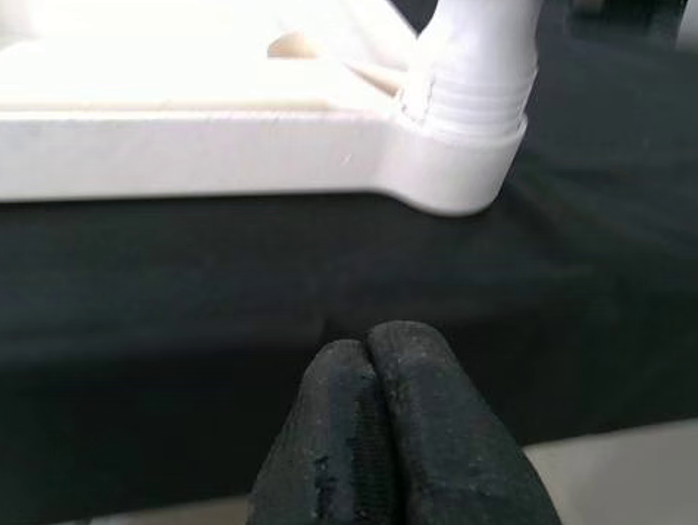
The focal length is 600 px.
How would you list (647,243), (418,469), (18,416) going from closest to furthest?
(418,469) < (18,416) < (647,243)

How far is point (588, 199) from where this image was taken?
31.1 cm

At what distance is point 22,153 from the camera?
23.3 cm

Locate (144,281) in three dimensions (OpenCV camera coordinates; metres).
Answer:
(-0.077, 0.007, 0.226)

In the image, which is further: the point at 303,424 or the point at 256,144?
the point at 256,144

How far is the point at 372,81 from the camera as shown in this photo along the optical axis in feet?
0.95

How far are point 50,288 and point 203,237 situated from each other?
61mm

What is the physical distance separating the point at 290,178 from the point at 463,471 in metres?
0.22

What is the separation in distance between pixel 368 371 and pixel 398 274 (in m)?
0.17

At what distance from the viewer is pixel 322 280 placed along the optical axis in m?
0.24

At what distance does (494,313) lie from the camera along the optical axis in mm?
255

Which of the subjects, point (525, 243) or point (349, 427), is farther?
point (525, 243)

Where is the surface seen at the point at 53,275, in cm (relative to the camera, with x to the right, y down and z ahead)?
(-11.0, 0.5, 22.2)

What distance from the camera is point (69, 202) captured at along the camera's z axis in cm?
25.5

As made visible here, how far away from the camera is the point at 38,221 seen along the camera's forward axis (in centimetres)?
24.2

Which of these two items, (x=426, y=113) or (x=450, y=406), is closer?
(x=450, y=406)

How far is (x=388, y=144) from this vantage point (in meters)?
0.27

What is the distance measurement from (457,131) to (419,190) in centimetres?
3.4

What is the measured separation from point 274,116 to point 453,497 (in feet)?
0.69

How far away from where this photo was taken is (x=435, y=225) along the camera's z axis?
0.28m

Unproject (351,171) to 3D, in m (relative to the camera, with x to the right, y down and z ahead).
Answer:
(0.002, -0.041, 0.273)

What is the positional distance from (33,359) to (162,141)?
0.322ft

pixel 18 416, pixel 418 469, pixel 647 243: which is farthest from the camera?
pixel 647 243
